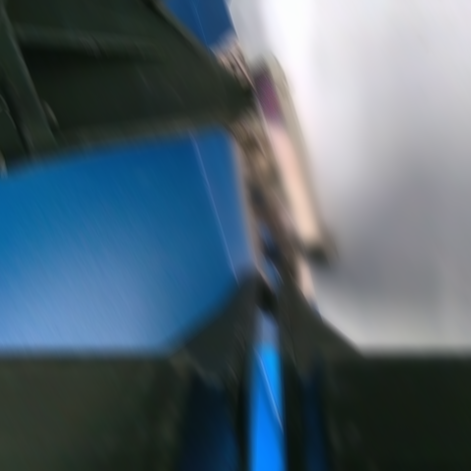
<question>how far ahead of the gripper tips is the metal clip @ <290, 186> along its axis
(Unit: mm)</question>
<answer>19 millimetres.</answer>
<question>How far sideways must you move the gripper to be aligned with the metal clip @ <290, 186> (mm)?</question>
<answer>Right: 8 millimetres.</answer>
